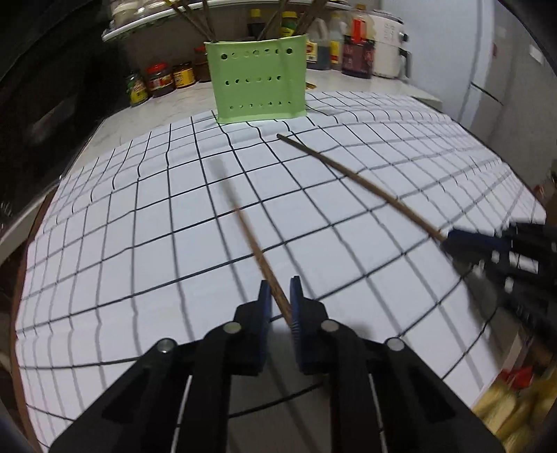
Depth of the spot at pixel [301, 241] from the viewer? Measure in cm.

15.2 cm from the camera.

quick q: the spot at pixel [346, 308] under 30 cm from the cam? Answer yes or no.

yes

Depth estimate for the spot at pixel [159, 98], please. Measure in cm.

Its depth is about 49.2 cm.

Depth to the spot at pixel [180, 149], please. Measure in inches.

About 9.2 in from the camera.

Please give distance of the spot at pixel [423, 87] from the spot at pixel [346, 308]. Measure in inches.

Close to 37.4 in.

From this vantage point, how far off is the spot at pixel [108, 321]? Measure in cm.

It's 11.1 cm away.

